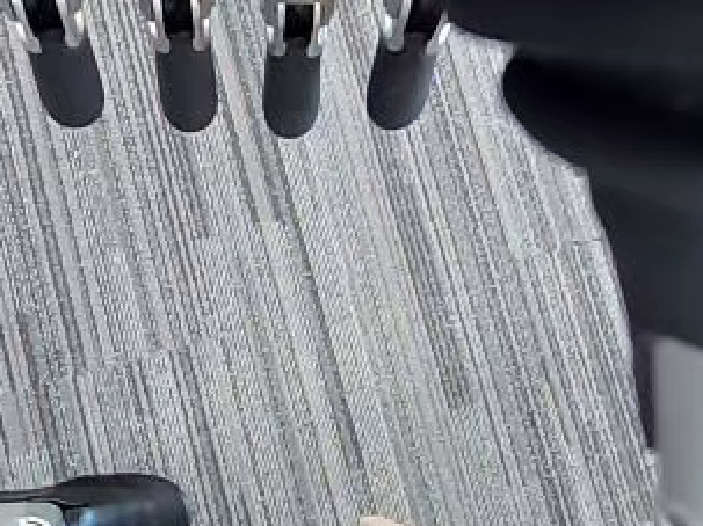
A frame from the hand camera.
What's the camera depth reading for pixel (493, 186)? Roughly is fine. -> approximately 76 cm
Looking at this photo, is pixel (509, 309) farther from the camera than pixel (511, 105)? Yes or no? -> yes
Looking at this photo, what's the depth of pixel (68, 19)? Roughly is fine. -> approximately 13 cm
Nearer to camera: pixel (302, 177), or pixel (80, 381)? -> pixel (80, 381)
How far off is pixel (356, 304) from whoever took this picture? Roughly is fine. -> approximately 68 cm
